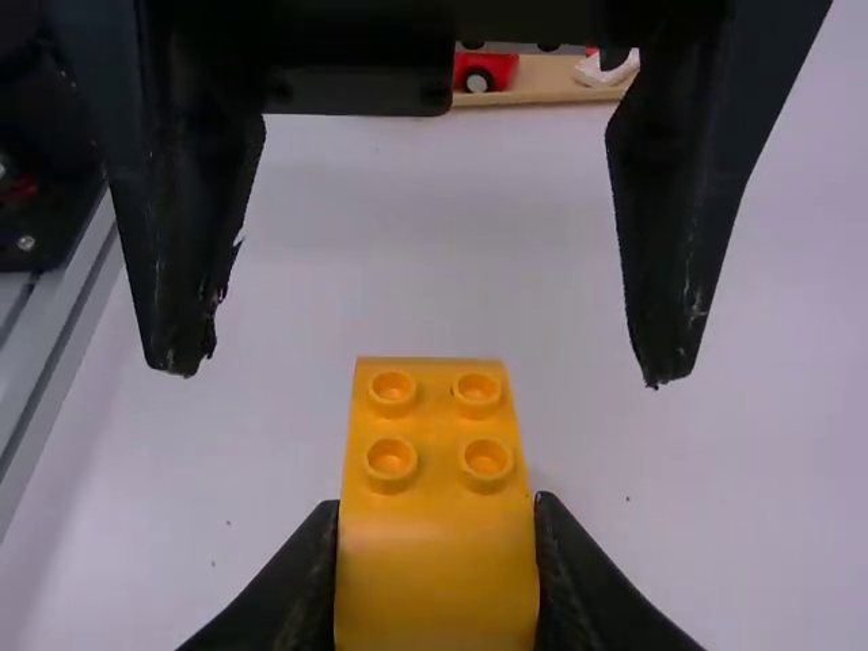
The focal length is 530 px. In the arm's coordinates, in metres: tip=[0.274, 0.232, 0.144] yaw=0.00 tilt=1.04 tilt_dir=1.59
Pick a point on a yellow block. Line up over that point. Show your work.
Yellow block: pixel (437, 577)
Where the gripper would land: (439, 526)
Offset right in the picture ≈ 0.000 m
Offset up in the picture ≈ -0.010 m
Picture right, in the arm's axes = (cos(yaw), sin(yaw)) = (cos(0.00), sin(0.00)) = (1.000, 0.000)
Picture up, in the arm's axes = (-sin(yaw), cos(yaw)) = (0.000, 1.000)
Move = offset right × picture right + offset up × picture up = 0.000 × (1.000, 0.000) + (-0.010) × (0.000, 1.000) = (0.000, -0.010) m
Target = tip + move = (0.274, 0.232) + (0.000, -0.010) = (0.274, 0.222) m
Distance to move = √(0.000² + (-0.010)²) = 0.010 m
Lined up to begin with (within 0.02 m)? 0.010 < 0.02, so yes
